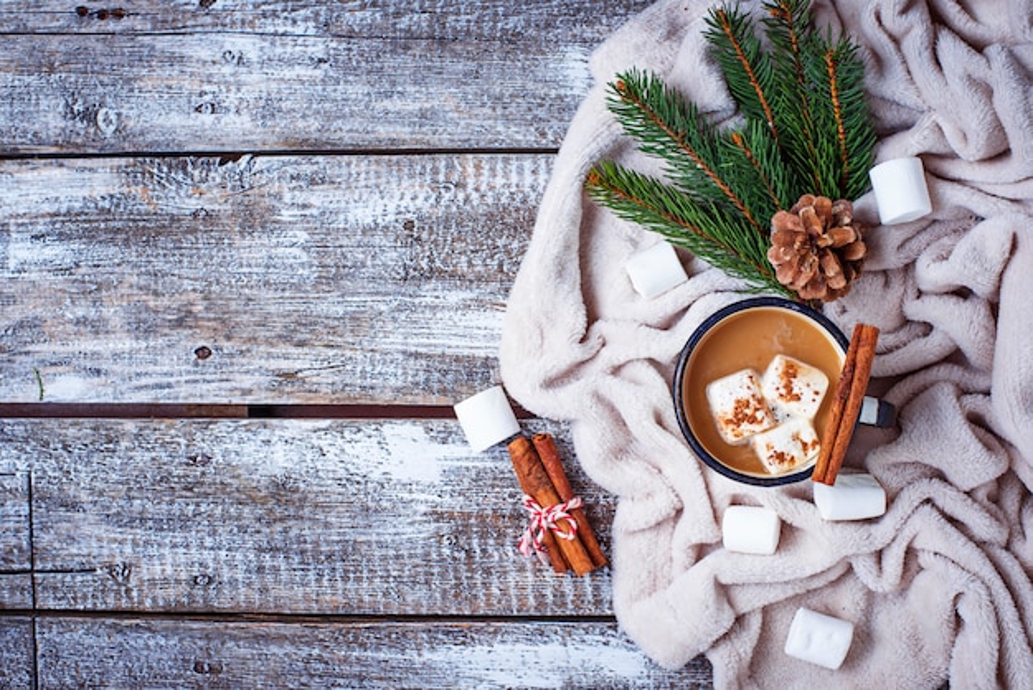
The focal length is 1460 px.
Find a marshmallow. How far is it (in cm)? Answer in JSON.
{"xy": [738, 406], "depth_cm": 68.4}
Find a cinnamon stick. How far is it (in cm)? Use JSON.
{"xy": [847, 403], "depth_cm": 66.9}
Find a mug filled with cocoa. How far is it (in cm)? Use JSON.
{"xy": [763, 390], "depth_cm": 68.4}
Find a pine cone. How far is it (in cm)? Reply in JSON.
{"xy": [817, 248], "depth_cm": 67.0}
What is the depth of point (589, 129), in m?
0.736
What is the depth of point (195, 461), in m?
0.784
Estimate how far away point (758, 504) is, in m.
0.728
